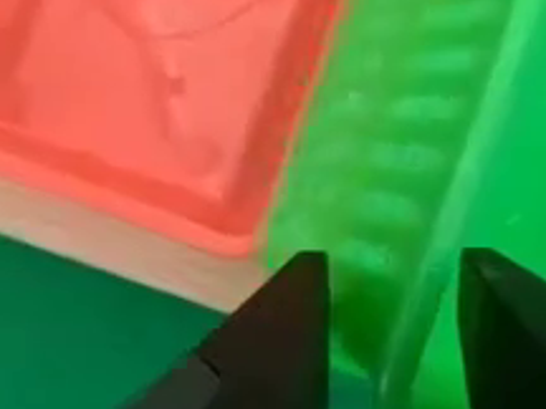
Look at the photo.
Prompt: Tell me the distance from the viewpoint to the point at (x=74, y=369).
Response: The depth is 23.9 centimeters.

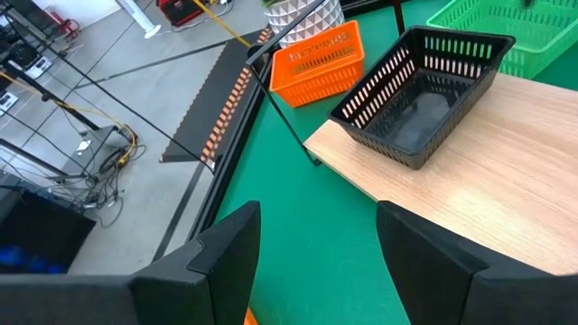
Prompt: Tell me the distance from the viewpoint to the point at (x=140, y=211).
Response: The depth is 214.6 centimeters.

